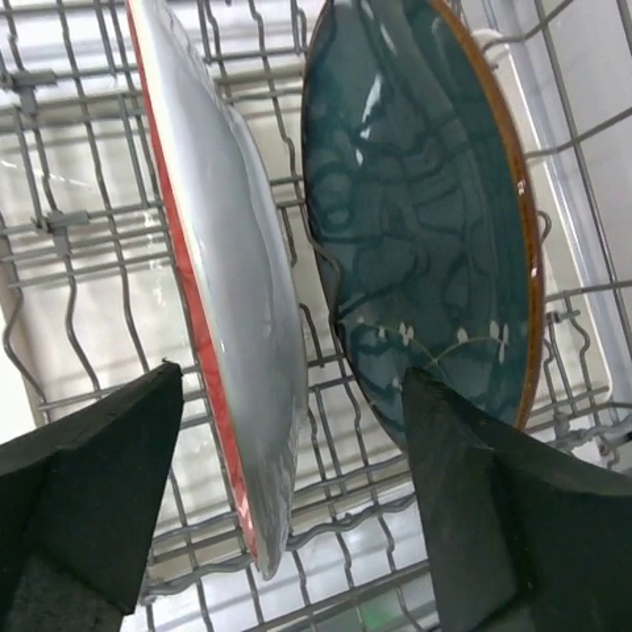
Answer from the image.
**With 12 o'clock as straight ahead, which is closer to the direction of the rack at pixel (11, 224) for a viewer in front of the camera looking back at it: 3 o'clock or 9 o'clock?**
3 o'clock

**If a grasp were aimed at the exact centre of this view, on which side of the teal-blue plate at pixel (418, 224) would the gripper close, right or left?**
Left

